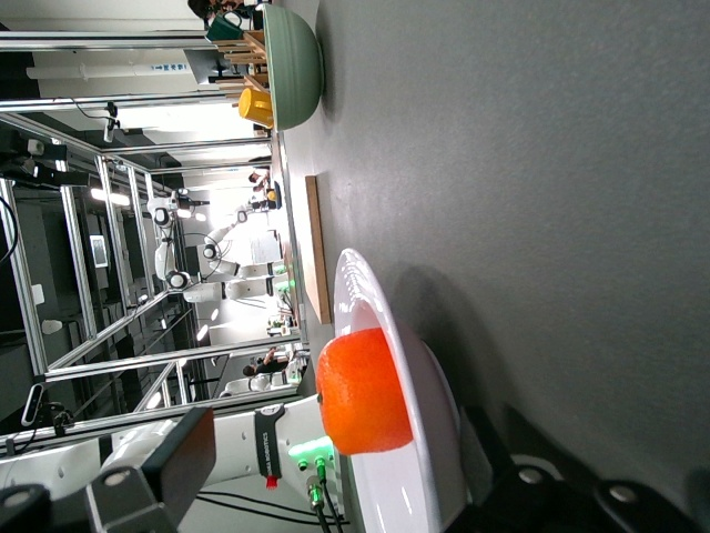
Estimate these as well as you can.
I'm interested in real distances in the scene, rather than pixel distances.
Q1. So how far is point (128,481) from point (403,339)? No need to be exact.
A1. I'd say 0.10 metres.

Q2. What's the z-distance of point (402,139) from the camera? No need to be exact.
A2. 0.24 metres.

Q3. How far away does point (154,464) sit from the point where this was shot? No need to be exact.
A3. Point (154,464) sits about 0.12 metres away.

